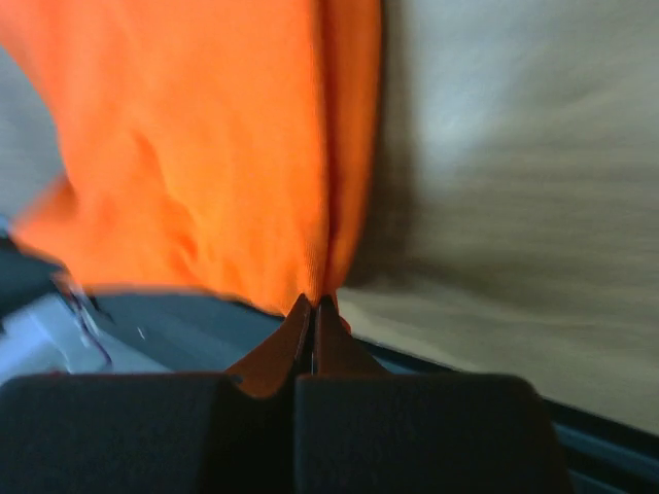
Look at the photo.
What's the distance from my viewpoint to the spot at pixel (x=25, y=56)? In m, please.
=> 0.207 meters
How far does the spot at pixel (x=388, y=475) lie from the point of view of this shot? In m, please.
=> 0.029 meters
Please determine how far apart the spot at pixel (x=470, y=231) and the spot at pixel (x=388, y=475) are. In m, please.
=> 0.111 meters
Can you measure the spot at pixel (x=514, y=200) to the spot at pixel (x=338, y=64)? In m, please.
=> 0.065 meters
Depth reading at the spot at pixel (x=268, y=178)? In m, please.
=> 0.150 meters
Identify the one closer to the camera: the spot at pixel (x=470, y=231) or the spot at pixel (x=539, y=92).
=> The spot at pixel (x=539, y=92)
What depth does the camera see the spot at pixel (x=338, y=64) at? In m, please.
=> 0.117 meters
Is distance camera to the spot at pixel (x=514, y=200) smaller than 0.3 meters? Answer yes or no.
=> Yes
